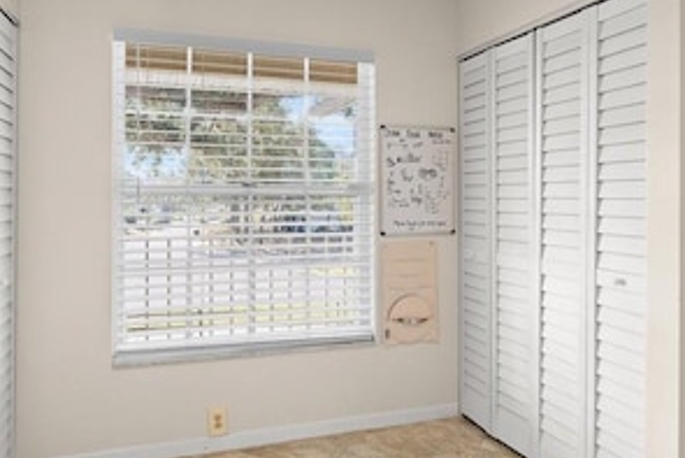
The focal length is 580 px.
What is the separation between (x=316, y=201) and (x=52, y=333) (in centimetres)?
136

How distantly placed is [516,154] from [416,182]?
583 millimetres

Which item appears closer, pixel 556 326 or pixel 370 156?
pixel 556 326

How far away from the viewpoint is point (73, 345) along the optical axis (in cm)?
258

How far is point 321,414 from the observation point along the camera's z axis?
3.00 m

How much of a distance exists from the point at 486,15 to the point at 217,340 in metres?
2.11

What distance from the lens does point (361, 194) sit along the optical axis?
304cm

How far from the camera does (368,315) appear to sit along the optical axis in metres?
3.13

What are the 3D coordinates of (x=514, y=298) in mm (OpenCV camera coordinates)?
(814, 320, 2784)

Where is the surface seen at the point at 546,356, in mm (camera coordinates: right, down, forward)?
(897, 552, 2600)

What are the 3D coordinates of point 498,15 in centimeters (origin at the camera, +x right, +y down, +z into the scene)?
(76, -106, 277)

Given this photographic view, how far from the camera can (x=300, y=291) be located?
2.99m

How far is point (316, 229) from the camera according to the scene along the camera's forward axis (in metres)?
3.00

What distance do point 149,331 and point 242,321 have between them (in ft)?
1.43

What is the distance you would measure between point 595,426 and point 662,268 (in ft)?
2.47

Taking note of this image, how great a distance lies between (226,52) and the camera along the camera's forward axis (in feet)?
9.00

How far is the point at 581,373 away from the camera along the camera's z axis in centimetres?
238

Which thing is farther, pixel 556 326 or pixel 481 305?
pixel 481 305

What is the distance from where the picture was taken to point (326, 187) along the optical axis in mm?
2975

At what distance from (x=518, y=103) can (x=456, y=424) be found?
1716 mm
